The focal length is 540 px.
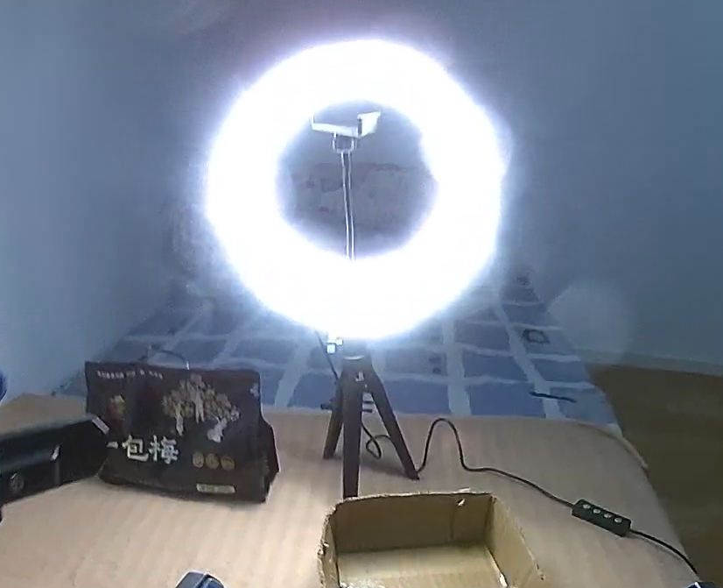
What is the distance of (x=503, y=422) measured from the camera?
752 mm

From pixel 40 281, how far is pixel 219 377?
0.54 metres

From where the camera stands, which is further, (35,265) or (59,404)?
(35,265)

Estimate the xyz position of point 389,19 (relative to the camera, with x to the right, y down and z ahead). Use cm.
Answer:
(5.5, -91.5, 162.0)

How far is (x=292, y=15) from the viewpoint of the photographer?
1.64 metres

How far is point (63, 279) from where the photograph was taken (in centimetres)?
93.5

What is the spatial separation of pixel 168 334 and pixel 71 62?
63.1 centimetres

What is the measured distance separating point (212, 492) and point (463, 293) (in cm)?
105.7

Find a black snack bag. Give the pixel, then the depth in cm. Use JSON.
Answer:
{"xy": [188, 442], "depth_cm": 58.0}

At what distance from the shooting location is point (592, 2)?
1.52 meters

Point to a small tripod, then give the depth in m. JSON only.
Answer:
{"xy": [354, 425], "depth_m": 0.565}

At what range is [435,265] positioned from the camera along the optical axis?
19.68 inches

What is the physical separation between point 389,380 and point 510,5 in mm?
1355

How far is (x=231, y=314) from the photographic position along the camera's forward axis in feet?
4.16

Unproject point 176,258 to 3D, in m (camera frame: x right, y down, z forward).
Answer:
(-0.481, -0.110, 1.353)

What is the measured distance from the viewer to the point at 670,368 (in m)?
1.84

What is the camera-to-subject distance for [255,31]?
1.66m

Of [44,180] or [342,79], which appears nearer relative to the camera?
[342,79]

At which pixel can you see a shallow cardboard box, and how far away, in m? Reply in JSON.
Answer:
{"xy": [346, 539], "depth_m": 0.483}

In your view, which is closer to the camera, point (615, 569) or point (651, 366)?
point (615, 569)
